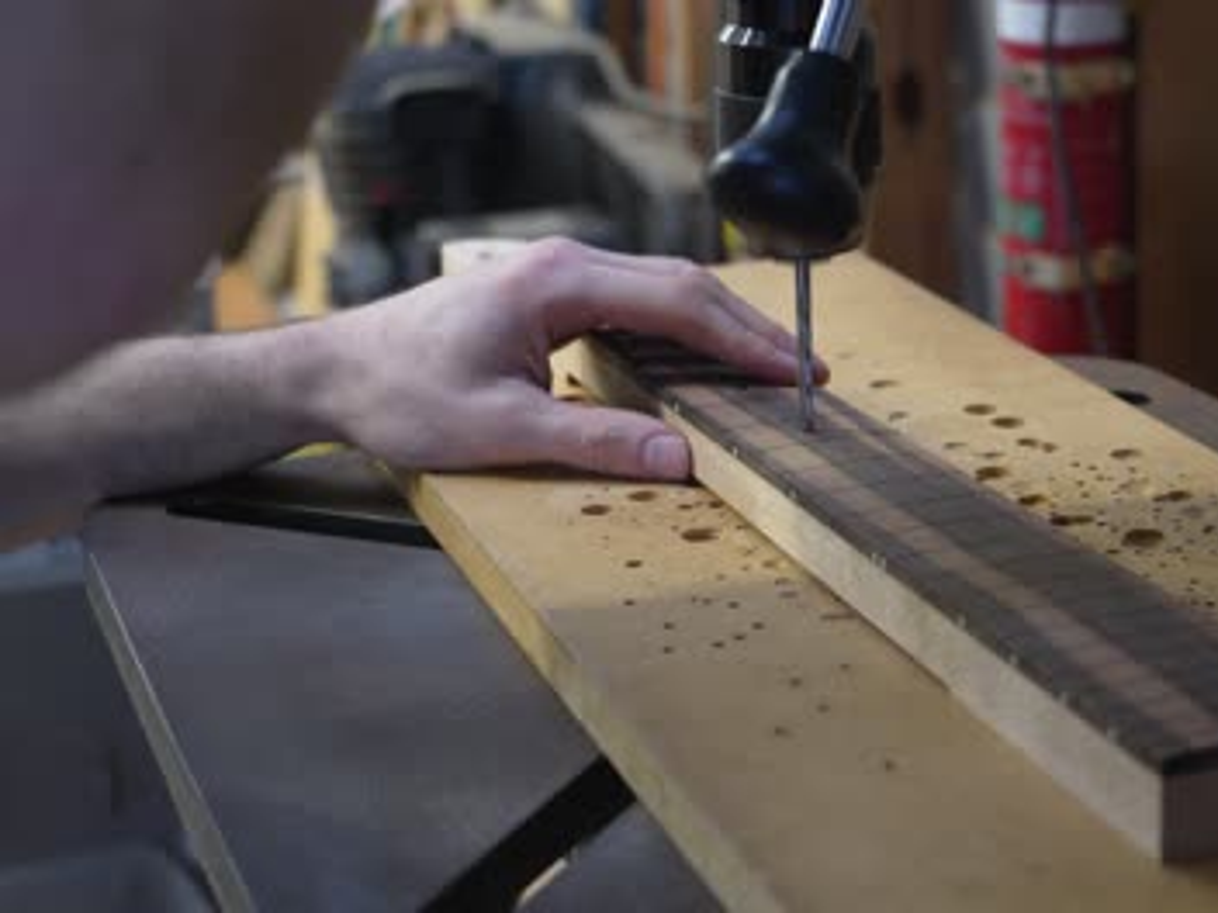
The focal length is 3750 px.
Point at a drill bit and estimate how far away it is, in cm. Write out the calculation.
Position in the image: (807, 351)
Endpoints: (804, 261), (811, 430)
Size in the image = sqrt((811 - 804)^2 + (430 - 261)^2) = 169 px
True size: about 6.4 cm
Distance from the camera = focal length * true size / size in the image = 3750 * 6.4 / 169 = 142.0 cm
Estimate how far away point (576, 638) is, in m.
1.295
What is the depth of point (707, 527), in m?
1.401
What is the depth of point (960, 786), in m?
1.196
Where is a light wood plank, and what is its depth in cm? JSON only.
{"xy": [1022, 620], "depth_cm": 123.2}
